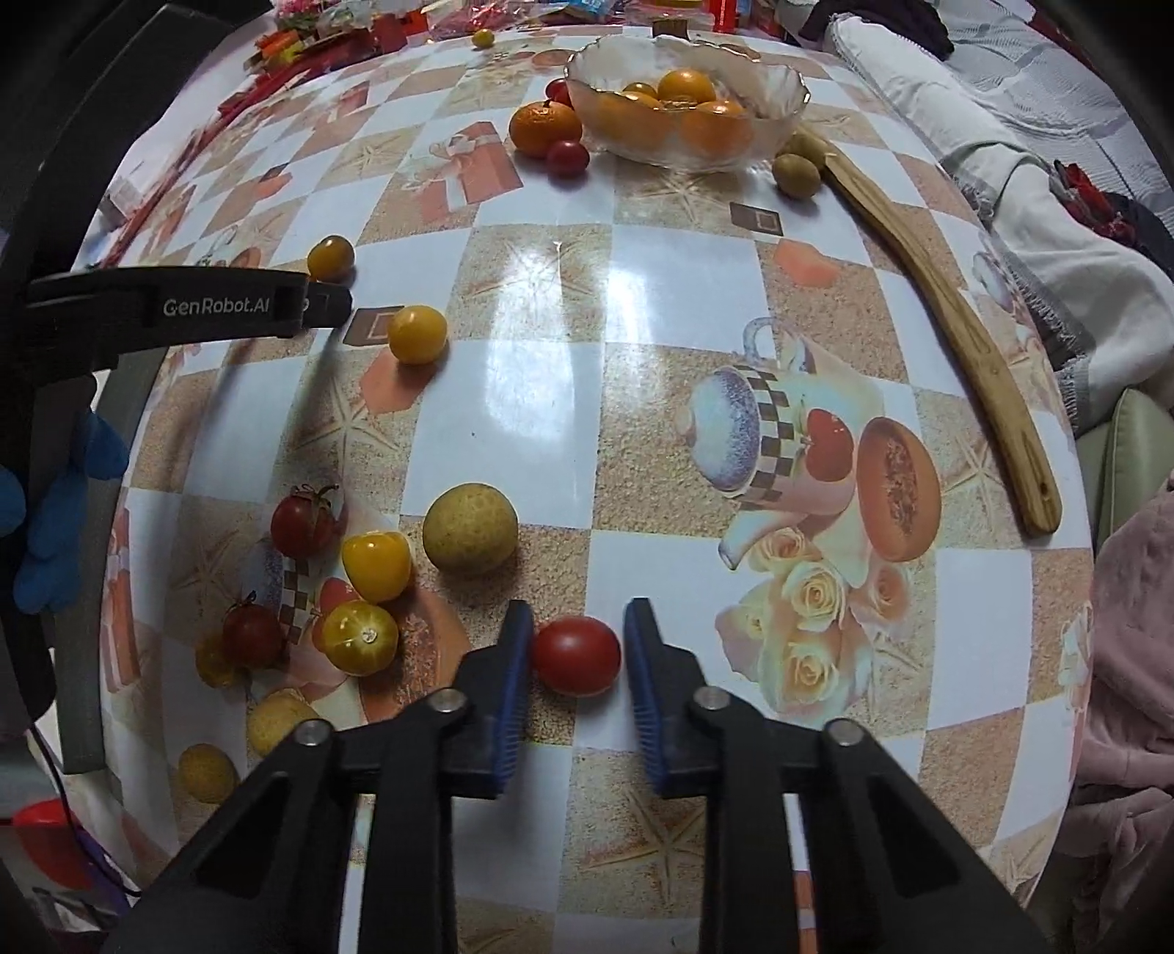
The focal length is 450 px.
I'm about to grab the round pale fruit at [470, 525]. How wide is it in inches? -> 1.0
